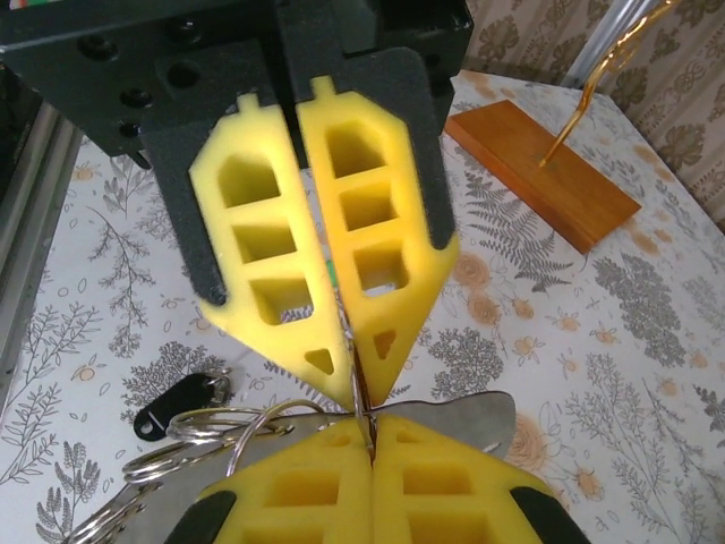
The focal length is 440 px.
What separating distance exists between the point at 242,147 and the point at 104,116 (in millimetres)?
40

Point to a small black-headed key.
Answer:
[181,406]

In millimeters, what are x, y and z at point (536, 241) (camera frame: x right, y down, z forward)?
(169, -29, 438)

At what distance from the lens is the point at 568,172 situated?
19.64 inches

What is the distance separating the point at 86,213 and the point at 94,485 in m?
0.194

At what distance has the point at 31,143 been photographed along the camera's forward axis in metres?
0.352

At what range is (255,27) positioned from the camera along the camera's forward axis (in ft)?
0.287

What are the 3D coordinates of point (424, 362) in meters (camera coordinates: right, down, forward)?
(0.043, 0.066, 0.323)

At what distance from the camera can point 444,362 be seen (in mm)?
328

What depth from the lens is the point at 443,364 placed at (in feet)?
1.069

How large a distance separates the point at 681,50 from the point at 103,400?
2.617 ft

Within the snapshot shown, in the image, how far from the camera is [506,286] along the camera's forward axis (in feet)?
1.284

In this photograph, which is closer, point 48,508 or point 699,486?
point 48,508

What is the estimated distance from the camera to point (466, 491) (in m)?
0.068

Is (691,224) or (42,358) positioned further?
(691,224)

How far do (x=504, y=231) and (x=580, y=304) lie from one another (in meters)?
0.097

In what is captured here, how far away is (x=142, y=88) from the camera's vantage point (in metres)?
0.095

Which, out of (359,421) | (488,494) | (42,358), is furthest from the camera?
(42,358)
